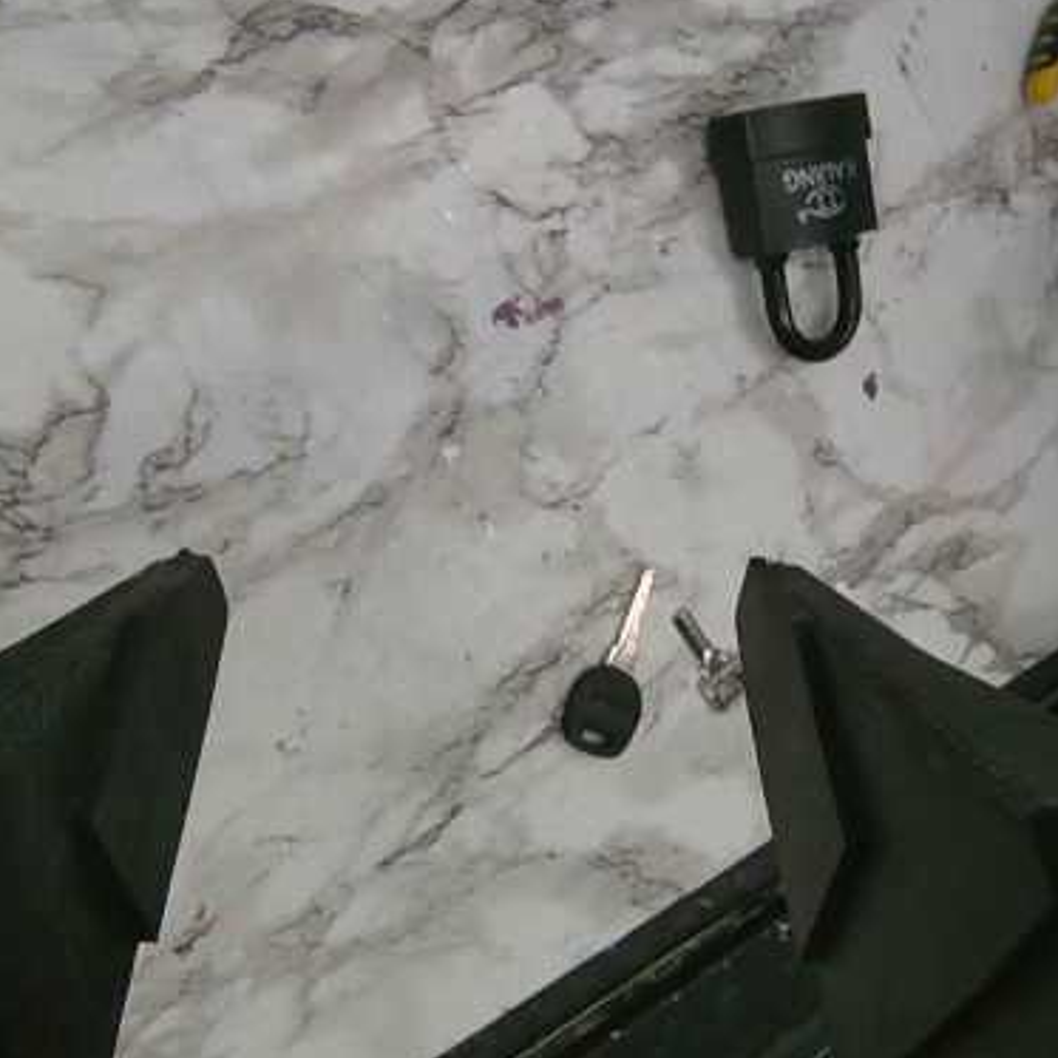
A horizontal line sweeps down the photo from the top edge. Which of the padlock or the key at pixel x=605, y=704 does it touch first?
Answer: the padlock
In a horizontally flipped copy of this photo, is the key at pixel x=605, y=704 to the right or left of the padlock?
Answer: right
From which side should air be blown at the padlock to move it toward the photo's middle, right or left?
Answer: right
